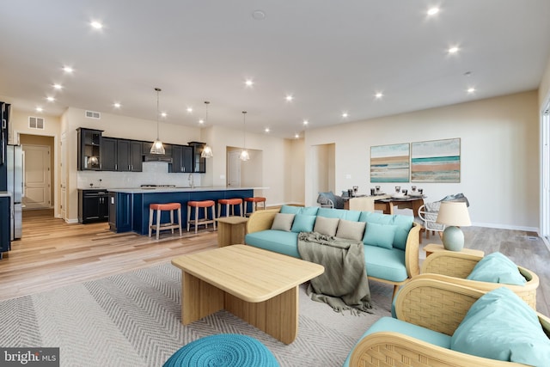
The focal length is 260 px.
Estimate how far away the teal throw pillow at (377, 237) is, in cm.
279.9
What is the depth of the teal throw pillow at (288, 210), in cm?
379.3
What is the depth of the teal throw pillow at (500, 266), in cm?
146.7
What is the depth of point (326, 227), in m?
3.215
